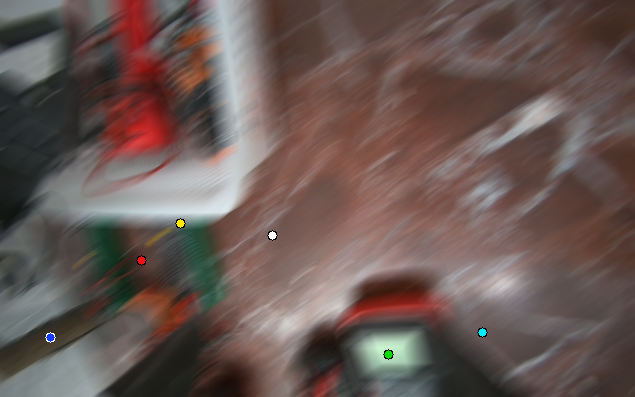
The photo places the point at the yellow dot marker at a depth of 28.5 centimetres.
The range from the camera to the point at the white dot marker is 26.3 centimetres.
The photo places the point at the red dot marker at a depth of 39.0 centimetres.
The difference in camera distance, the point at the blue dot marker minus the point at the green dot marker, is 25.1 centimetres.
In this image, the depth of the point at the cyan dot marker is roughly 19.4 centimetres.
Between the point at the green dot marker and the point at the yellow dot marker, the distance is 27.0 centimetres.
